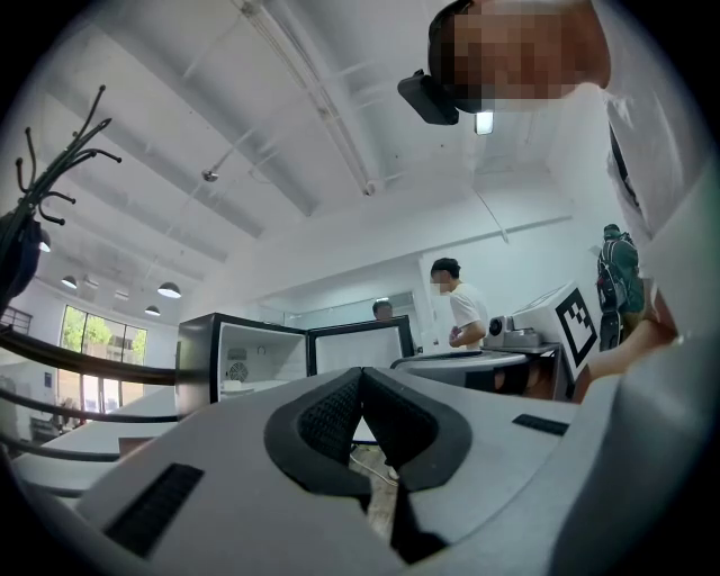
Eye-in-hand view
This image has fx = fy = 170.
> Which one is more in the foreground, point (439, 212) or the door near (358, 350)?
The door near (358, 350).
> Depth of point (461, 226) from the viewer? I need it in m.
2.31 meters.
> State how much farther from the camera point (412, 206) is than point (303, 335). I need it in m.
1.87 meters.
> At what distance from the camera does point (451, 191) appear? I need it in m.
2.49 meters.
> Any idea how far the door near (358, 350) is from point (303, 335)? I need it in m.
0.29 meters.
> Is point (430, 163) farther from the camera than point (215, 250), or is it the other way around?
Point (215, 250).
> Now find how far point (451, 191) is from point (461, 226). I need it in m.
0.73 meters.
